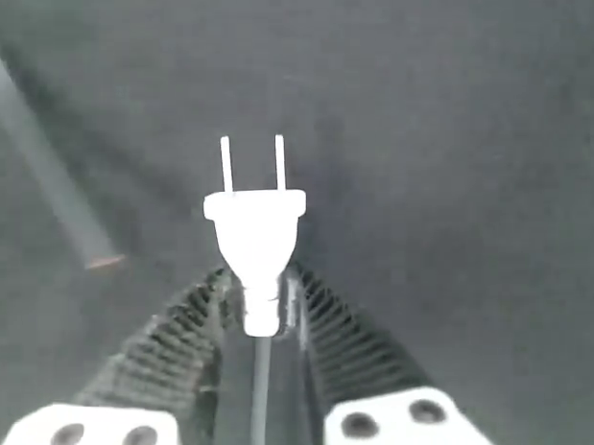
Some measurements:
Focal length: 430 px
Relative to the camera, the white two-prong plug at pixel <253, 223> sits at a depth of 109 millimetres.
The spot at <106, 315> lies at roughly 143 millimetres from the camera.
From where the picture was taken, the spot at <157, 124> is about 129 millimetres away.
